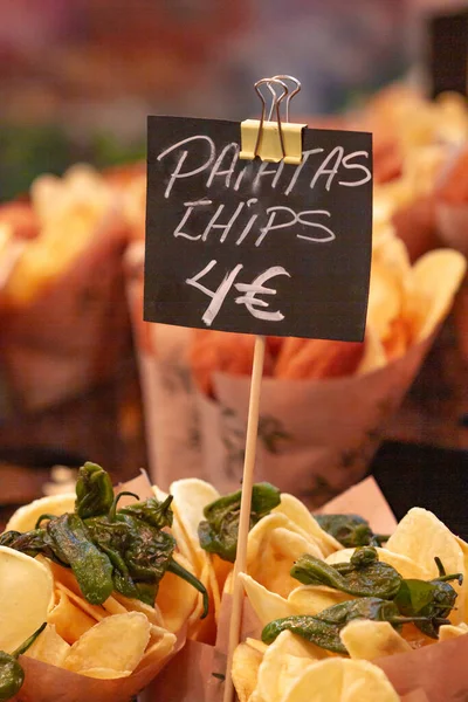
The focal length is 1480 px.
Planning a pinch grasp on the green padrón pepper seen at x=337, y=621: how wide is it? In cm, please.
1.9 cm.

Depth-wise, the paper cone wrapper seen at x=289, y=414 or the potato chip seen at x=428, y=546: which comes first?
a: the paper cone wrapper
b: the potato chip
b

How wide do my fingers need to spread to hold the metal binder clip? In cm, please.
2.4 cm.

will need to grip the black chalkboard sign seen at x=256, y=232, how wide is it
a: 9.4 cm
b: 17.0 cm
a

